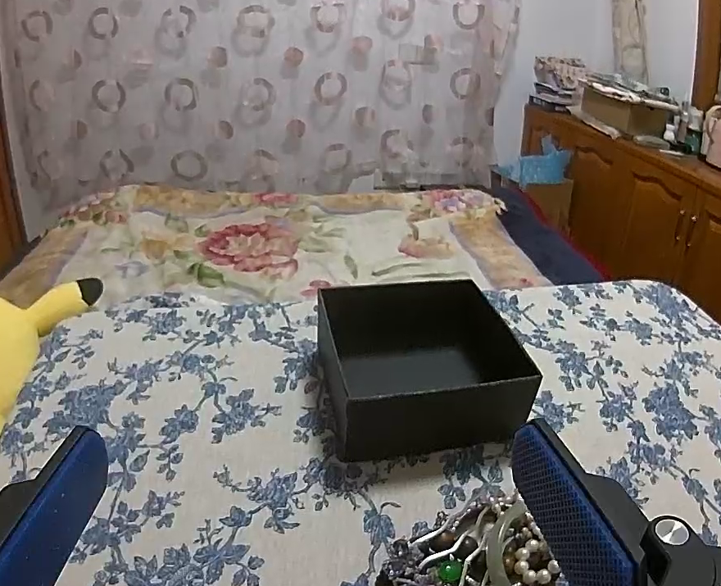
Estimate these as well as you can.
Report the depth value at pixel 620,213. Give it in feet. Return JSON. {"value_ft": 5.6}
Please tell me the depth of pixel 565,43 as seen from the camera. Give it in feet. Return JSON. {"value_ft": 7.0}
How much distance separates the camera from pixel 335,412? Give it in feet. Return JSON. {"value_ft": 1.1}
Measure the straight-line distance from pixel 545,233 to pixel 565,43. Give it in feet. Return JSON. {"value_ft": 4.6}
For this image, is pixel 608,338 less than 0.9 feet away from the camera? Return JSON. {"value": false}
